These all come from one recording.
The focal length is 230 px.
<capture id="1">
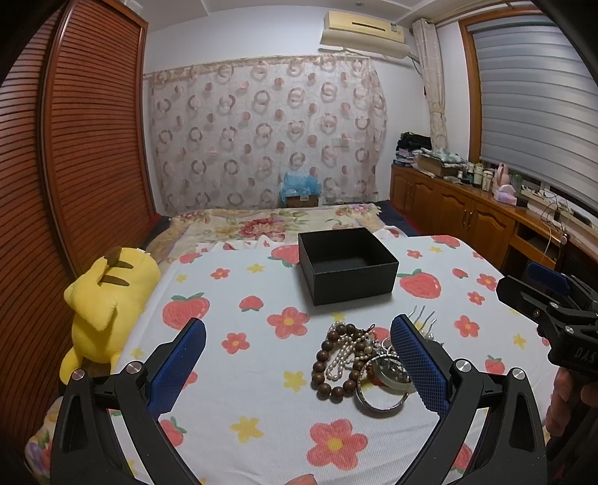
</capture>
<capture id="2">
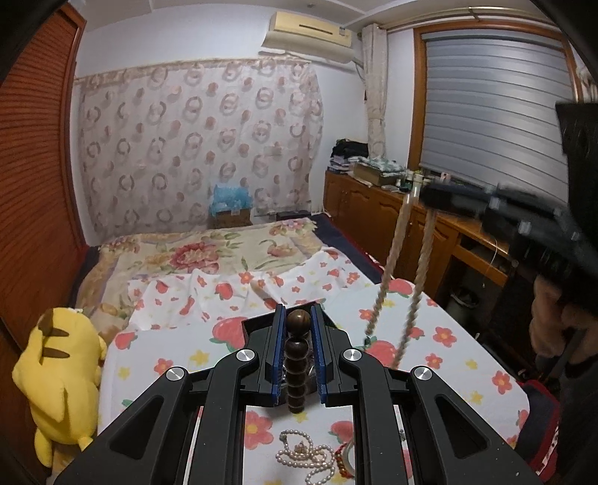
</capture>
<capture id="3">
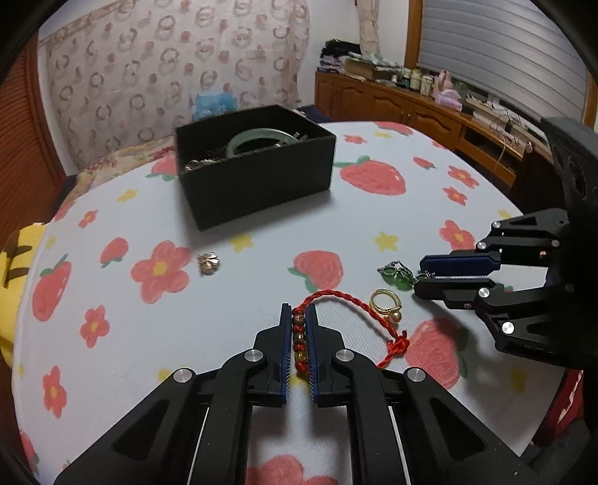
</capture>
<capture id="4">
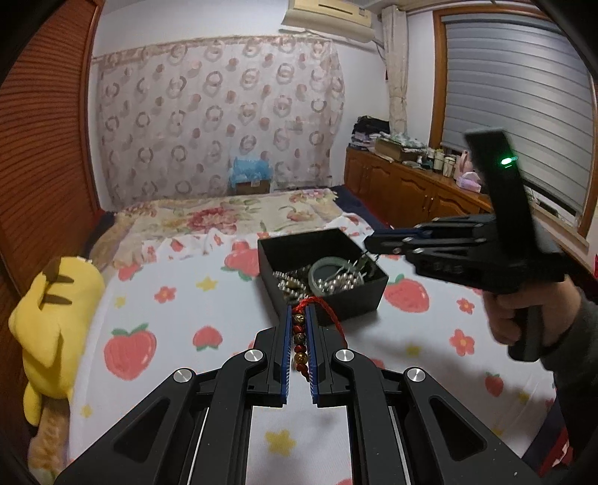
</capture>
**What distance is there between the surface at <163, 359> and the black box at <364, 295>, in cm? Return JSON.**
{"result_cm": 24.4}

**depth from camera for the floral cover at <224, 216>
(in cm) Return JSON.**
{"result_cm": 115.2}

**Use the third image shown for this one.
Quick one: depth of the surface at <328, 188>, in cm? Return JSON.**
{"result_cm": 21.4}

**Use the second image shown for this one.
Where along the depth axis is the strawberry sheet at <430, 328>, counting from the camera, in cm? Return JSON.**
{"result_cm": 39.7}

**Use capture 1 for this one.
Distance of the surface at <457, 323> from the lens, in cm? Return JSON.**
{"result_cm": 26.5}

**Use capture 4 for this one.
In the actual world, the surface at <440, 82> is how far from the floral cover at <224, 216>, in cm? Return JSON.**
{"result_cm": 206.9}

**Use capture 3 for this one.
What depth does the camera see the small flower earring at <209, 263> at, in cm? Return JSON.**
{"result_cm": 15.5}

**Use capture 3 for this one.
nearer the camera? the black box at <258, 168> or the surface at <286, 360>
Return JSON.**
{"result": "surface at <286, 360>"}

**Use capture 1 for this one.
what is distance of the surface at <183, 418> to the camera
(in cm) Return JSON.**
{"result_cm": 16.8}

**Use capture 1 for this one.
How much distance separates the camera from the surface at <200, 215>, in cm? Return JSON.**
{"result_cm": 138.0}

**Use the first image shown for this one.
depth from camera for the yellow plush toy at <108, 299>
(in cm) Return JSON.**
{"result_cm": 42.2}

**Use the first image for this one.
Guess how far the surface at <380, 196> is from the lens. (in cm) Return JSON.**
{"result_cm": 234.5}

